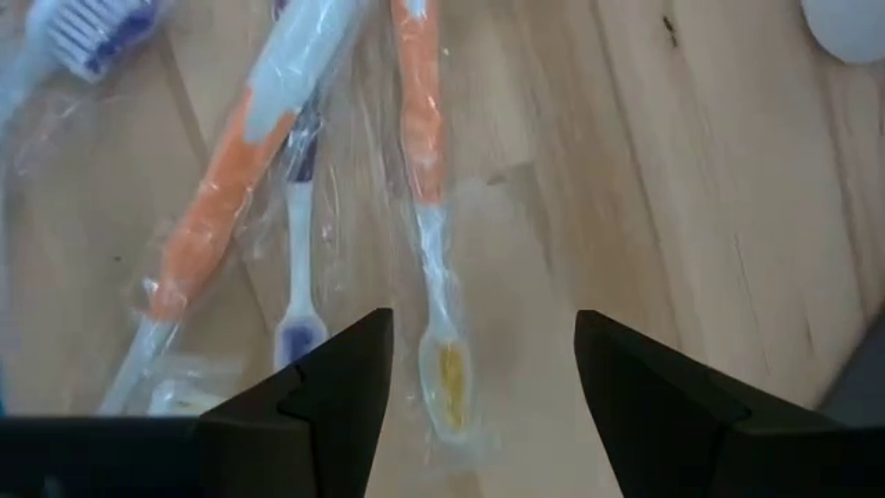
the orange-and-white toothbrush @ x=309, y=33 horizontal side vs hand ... left
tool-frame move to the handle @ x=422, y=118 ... 0.016 m to the left, 0.046 m up, 0.035 m forward
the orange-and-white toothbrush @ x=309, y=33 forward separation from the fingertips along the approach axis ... 0.022 m
